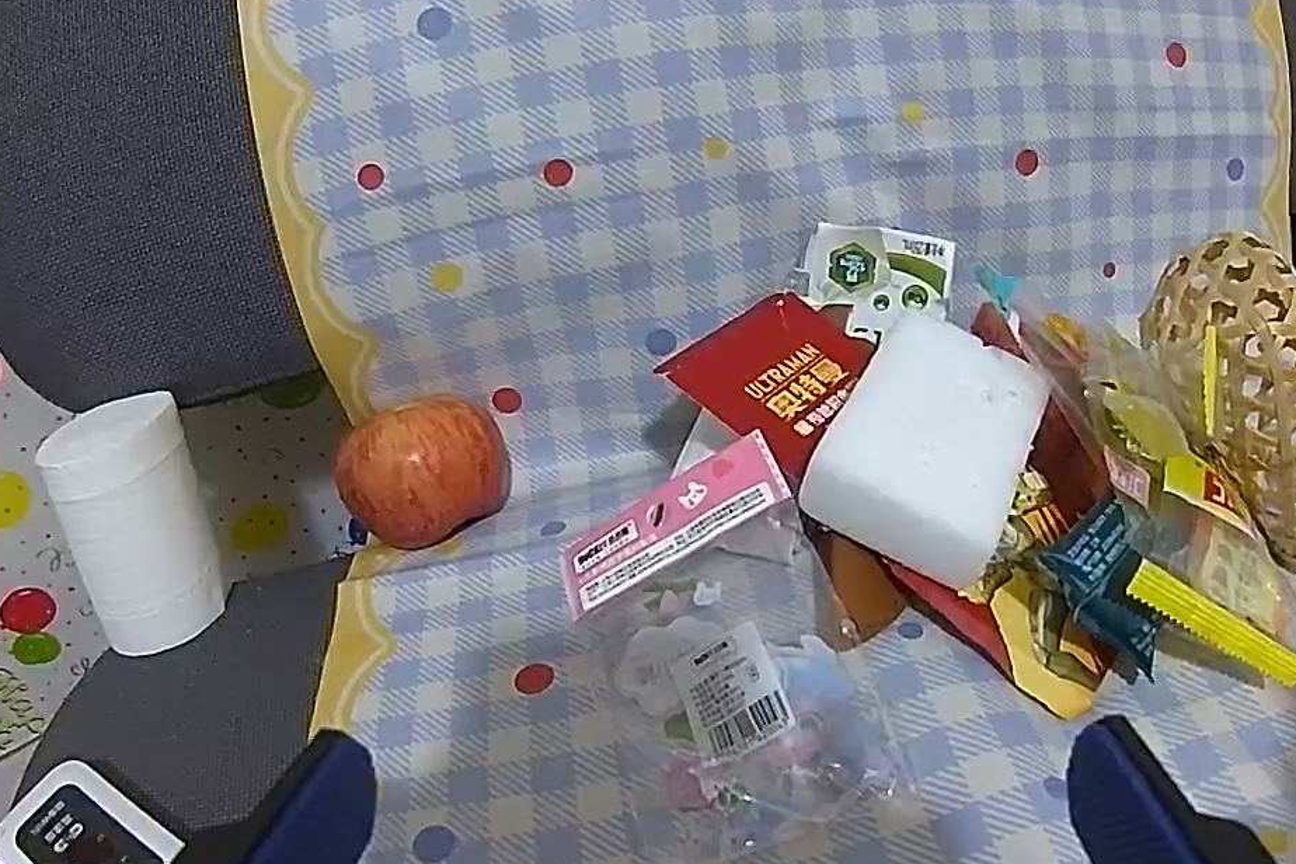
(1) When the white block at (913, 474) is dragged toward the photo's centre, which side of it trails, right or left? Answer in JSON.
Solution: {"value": "right"}
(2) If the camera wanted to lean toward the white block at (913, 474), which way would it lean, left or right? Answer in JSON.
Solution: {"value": "right"}
